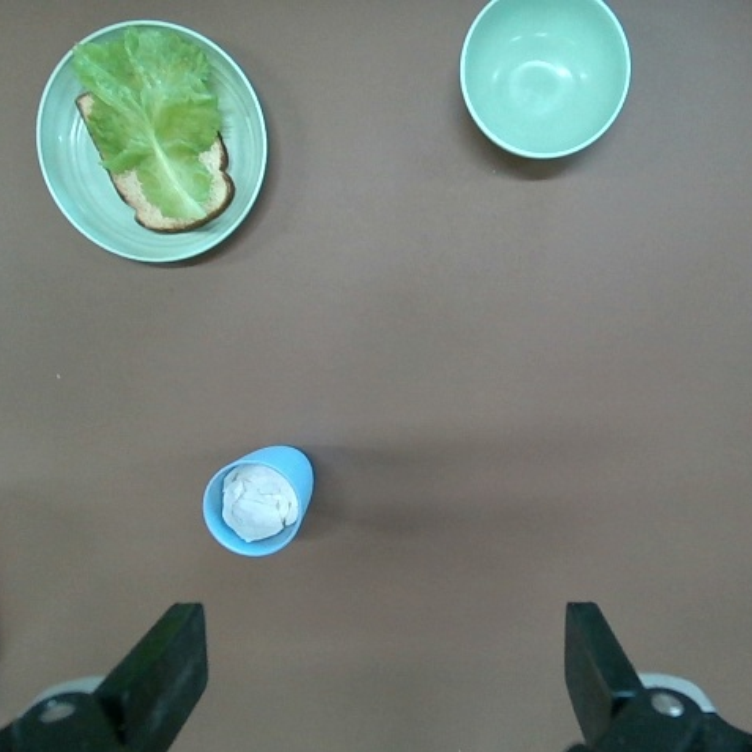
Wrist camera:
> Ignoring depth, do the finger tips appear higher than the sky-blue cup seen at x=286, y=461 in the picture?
no
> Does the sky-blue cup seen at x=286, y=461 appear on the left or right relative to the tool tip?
left
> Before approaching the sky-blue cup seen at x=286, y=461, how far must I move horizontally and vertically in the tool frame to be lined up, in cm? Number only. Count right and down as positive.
(-10.8, 3.3)
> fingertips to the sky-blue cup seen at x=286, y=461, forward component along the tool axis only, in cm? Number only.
35.1
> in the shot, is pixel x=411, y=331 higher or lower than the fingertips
higher
